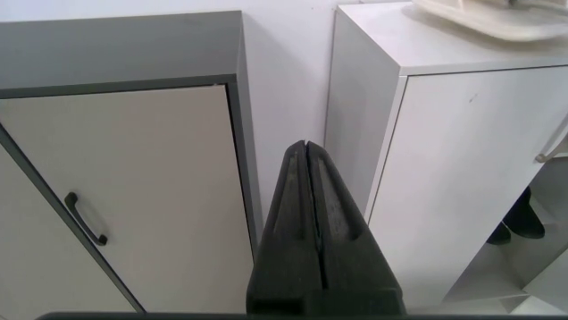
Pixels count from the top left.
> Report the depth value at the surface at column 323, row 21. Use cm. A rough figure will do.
roughly 61cm
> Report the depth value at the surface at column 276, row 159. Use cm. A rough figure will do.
roughly 84cm
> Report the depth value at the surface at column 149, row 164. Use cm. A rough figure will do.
roughly 51cm
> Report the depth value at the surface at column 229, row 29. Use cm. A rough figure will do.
roughly 51cm
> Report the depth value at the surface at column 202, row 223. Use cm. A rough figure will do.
roughly 62cm
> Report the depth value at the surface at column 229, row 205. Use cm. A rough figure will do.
roughly 59cm
